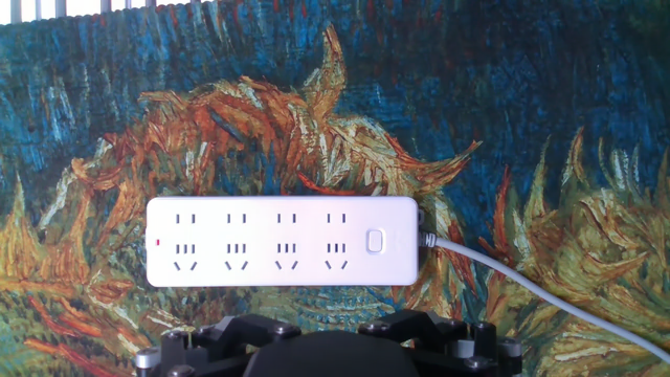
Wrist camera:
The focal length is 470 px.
Point to a power strip, then give the depth in centimeters. If it isn't there, say "skip".
(280, 243), 40 centimeters
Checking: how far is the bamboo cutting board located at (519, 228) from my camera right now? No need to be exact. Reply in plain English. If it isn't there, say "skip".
skip
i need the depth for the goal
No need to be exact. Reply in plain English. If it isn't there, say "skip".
skip
Find the tiny red light and give the pixel. If it isn't there, say "skip".
(157, 243)
At which pixel can you see a small rounded button, and how far away, in centimeters? If it isn't there, say "skip".
(374, 243), 40 centimeters
